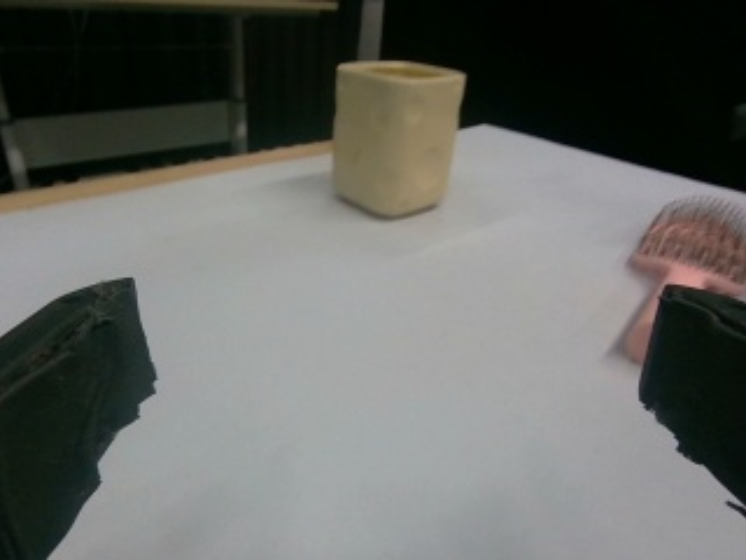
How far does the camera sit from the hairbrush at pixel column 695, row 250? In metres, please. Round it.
0.34 m.
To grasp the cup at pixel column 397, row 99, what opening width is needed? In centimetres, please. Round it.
About 10 cm across.
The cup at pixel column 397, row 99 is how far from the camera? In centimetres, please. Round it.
The cup at pixel column 397, row 99 sits about 36 cm away.
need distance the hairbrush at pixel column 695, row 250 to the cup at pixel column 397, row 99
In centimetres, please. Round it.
roughly 23 cm
